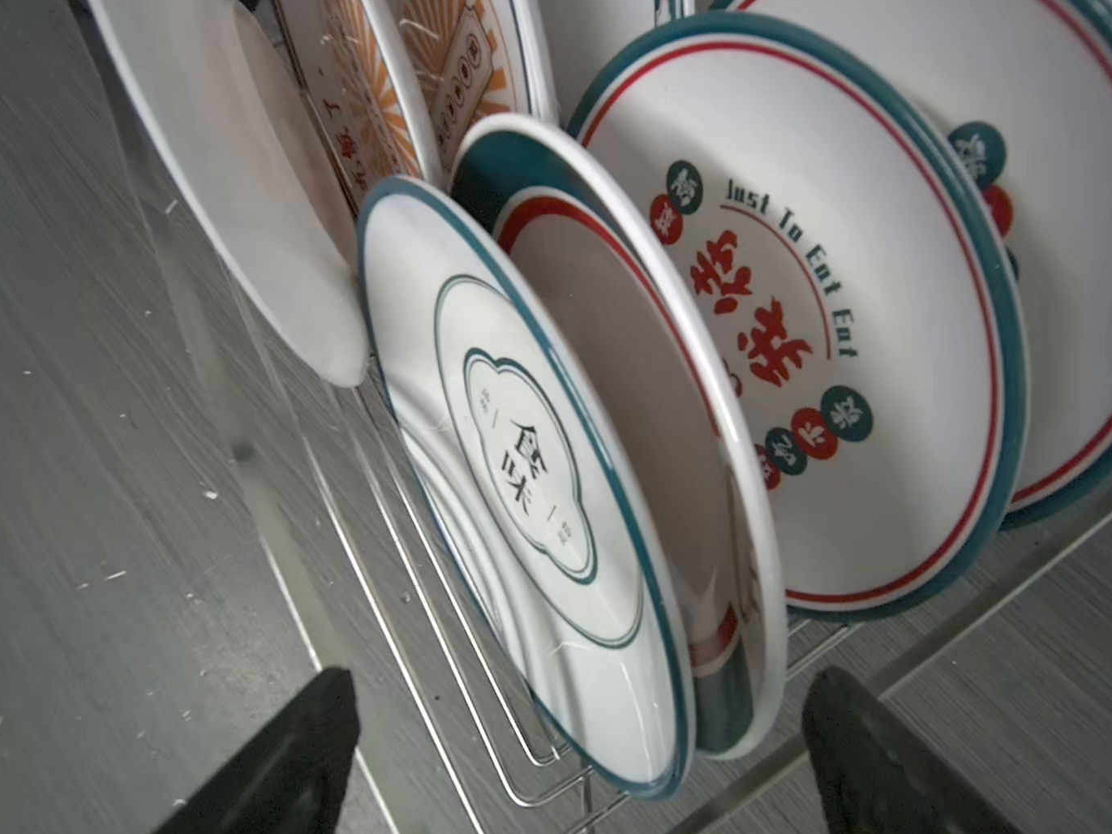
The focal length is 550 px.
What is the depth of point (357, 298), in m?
0.202
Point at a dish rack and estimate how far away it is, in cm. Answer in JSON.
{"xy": [573, 805], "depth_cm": 24.4}
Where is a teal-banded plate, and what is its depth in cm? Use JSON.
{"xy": [508, 429], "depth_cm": 15.9}
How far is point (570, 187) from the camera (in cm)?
14.5
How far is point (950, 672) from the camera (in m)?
0.250
